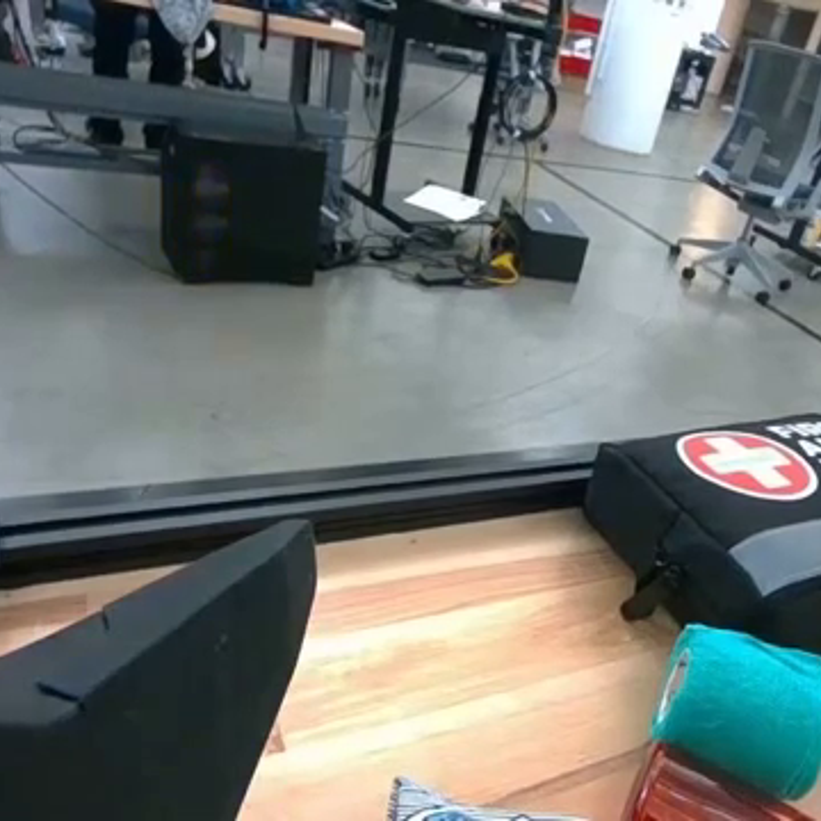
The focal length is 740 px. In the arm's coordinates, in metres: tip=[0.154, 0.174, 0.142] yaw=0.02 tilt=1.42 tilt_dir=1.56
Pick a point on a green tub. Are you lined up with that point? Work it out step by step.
Green tub: pixel (746, 708)
Spot straight below the gripper: below the image
Offset right in the image ≈ 0.096 m
Offset up in the image ≈ 0.085 m
Image right, in the arm's axes = (cos(yaw), sin(yaw)) = (cos(0.02), sin(0.02)) = (1.000, 0.020)
Image up, in the arm's axes = (-sin(yaw), cos(yaw)) = (-0.020, 1.000)
Move = offset right * image right + offset up * image up = 0.096 * (1.000, 0.020) + 0.085 * (-0.020, 1.000) = (0.094, 0.087) m
Goal = tip + move = (0.154, 0.174) + (0.094, 0.087) = (0.248, 0.261) m
Length of the move = sqrt(0.094^2 + 0.087^2) = 0.128 m
Lined up (within 0.02 m)? 0.128 >= 0.02, so no
